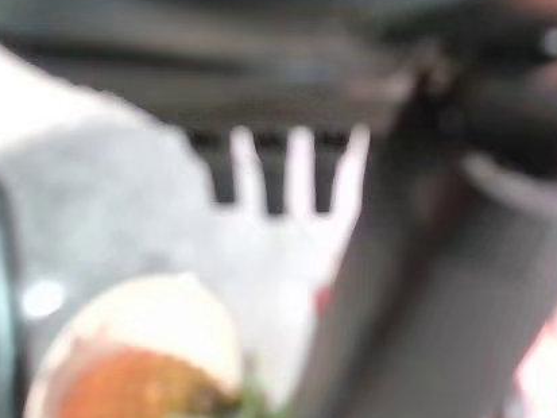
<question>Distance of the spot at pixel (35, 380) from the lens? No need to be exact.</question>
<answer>Around 0.24 m.</answer>
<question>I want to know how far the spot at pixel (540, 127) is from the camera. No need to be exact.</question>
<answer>Around 0.05 m.</answer>
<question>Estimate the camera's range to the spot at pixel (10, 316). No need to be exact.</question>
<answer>Around 0.24 m.</answer>
